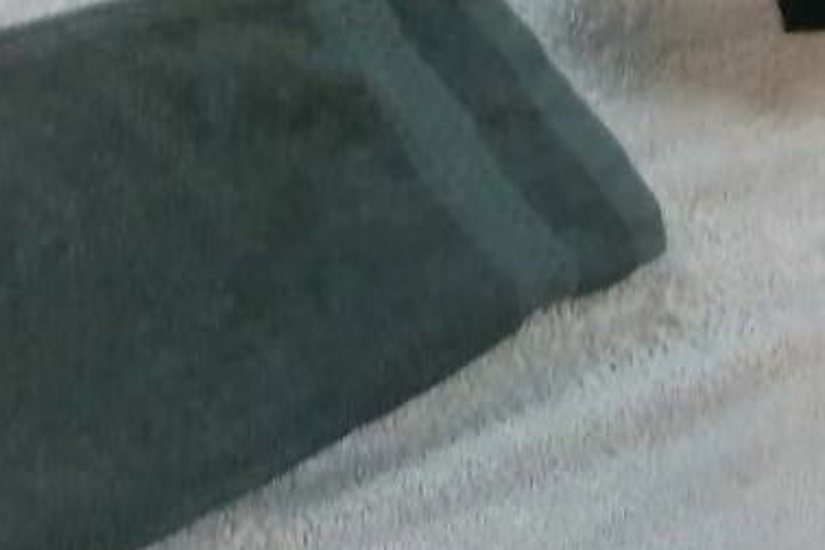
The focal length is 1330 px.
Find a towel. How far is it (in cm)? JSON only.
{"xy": [151, 241], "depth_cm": 38.0}
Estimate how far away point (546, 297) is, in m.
0.45
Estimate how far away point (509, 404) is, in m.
0.43
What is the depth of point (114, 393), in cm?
36.0
